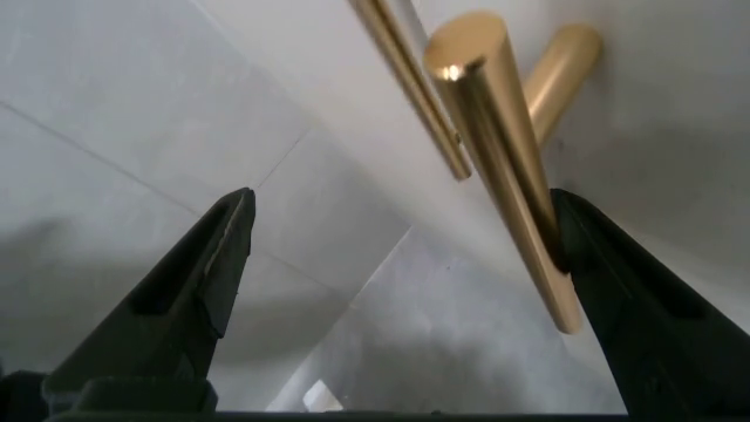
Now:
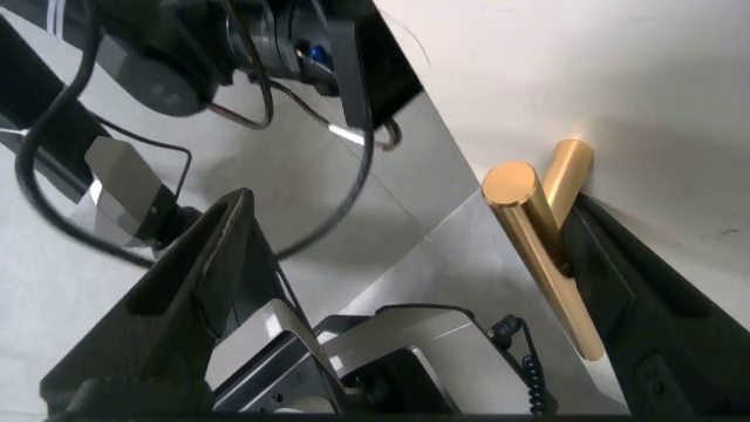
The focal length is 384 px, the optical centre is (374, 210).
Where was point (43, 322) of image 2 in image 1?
out of view
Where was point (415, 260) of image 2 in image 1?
[343, 333]
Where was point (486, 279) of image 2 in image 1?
[416, 346]
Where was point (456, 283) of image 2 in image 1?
[387, 354]
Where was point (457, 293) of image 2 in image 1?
[390, 365]
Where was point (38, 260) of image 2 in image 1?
out of view
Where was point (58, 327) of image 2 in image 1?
out of view
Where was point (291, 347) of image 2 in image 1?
out of view
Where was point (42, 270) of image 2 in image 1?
out of view
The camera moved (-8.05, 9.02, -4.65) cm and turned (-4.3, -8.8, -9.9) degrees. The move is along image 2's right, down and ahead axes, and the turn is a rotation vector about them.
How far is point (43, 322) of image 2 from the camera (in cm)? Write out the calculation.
In image 1: out of view, so can't triangulate
Estimated depth ~ 71.2 cm
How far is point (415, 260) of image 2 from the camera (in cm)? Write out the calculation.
In image 1: (343, 333)
Lens distortion: small
Corrected for the turn = (343, 333) rotated by (4.3, 8.8, 9.9) degrees = (384, 300)
Shift in y = 300 - 260 = 40 px
Pixels from centre = 300 - 210 = 90 px
Depth = (focal length * move down - pixels from centre * move ahead) / shift = (384 * 9.02 - 90 * (-4.65)) / 40 = (3463.68 - (-418.5)) / 40 = 3882.18 / 40 = 97.1 cm
